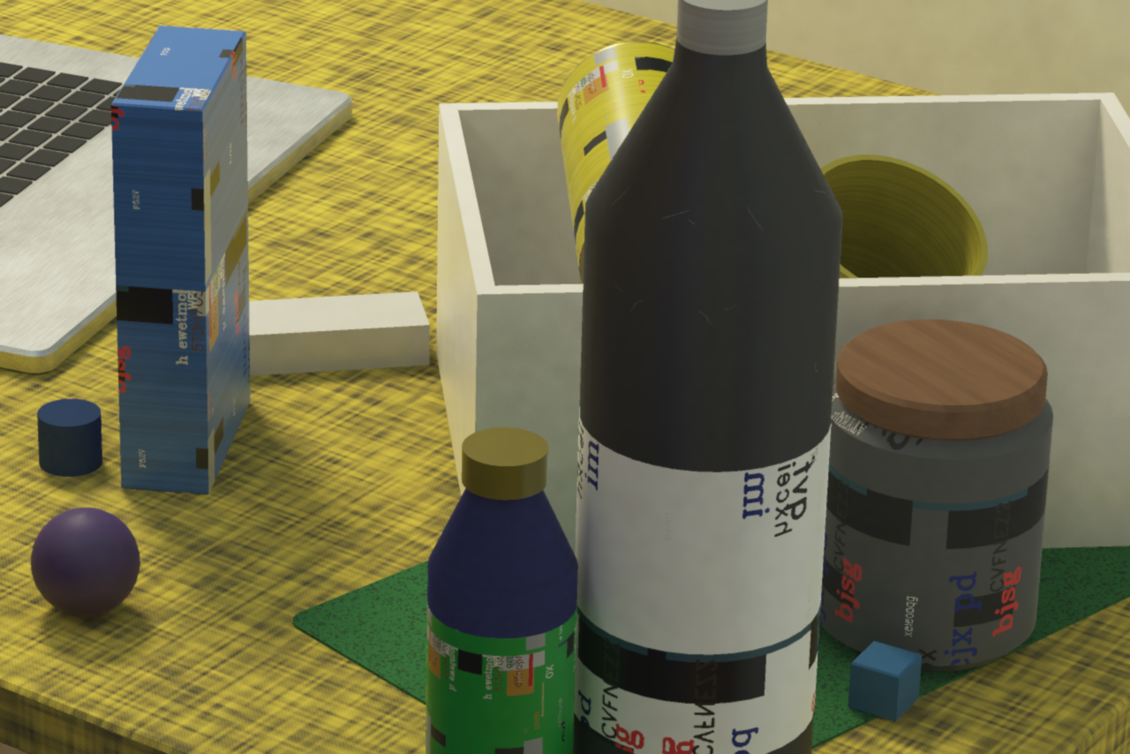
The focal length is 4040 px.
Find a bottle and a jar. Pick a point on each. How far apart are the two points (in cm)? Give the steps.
Bottle: pixel (501, 608), depth: about 139.3 cm
Jar: pixel (936, 492), depth: about 152.2 cm
Difference in the image plane: about 16.6 cm
Depth difference = 152.2 - 139.3 = 12.9 cm
Straight-line distance = sqrt(difference in the image plane^2 + depth difference^2) = sqrt(16.6^2 + 12.9^2) = 21.0 cm
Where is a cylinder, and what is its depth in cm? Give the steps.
Pixel: (70, 437)
Edge pixels: (68, 398), (71, 476)
Size in pixels = sqrt((71 - 68)^2 + (476 - 398)^2) = 78 px
Actual size: about 3.4 cm
Depth = focal length * actual size / size in pixels = 4040 * 3.4 / 78 = 176.1 cm
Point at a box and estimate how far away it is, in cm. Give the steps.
Pixel: (182, 258)
Edge pixels: (178, 26), (183, 492)
Size in pixels = sqrt((183 - 178)^2 + (492 - 26)^2) = 466 px
Actual size: about 19.4 cm
Depth = focal length * actual size / size in pixels = 4040 * 19.4 / 466 = 168.2 cm
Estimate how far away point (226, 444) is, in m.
1.715
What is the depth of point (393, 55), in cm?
214.5
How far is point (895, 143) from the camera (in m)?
1.782
